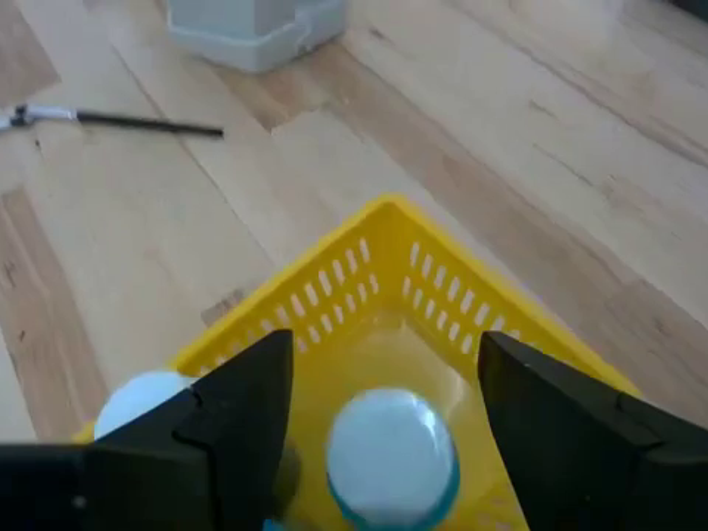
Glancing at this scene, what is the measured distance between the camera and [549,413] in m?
0.08

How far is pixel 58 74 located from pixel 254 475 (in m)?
0.37

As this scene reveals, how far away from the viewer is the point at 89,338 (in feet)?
0.77

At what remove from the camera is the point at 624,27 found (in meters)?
0.30

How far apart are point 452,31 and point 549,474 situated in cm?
30.5

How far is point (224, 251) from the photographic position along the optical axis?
25.2 centimetres

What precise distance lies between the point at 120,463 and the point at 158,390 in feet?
0.26

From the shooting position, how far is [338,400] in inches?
8.12

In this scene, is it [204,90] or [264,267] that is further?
[204,90]

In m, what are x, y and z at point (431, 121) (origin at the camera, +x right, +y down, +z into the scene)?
(0.045, -0.084, 0.280)

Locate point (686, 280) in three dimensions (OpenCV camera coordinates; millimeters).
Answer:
(150, 7, 219)

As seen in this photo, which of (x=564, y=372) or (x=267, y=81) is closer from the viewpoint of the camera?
(x=564, y=372)

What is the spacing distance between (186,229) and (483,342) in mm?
203

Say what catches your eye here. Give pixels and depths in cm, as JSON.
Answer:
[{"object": "white-capped bottle", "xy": [385, 452], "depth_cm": 10.1}, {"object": "yellow basket", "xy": [357, 273], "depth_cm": 19.8}]

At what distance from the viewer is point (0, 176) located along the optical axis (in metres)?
0.29

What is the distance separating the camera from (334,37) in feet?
1.06

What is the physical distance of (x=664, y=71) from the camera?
11.02 inches

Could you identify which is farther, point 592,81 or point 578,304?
point 592,81
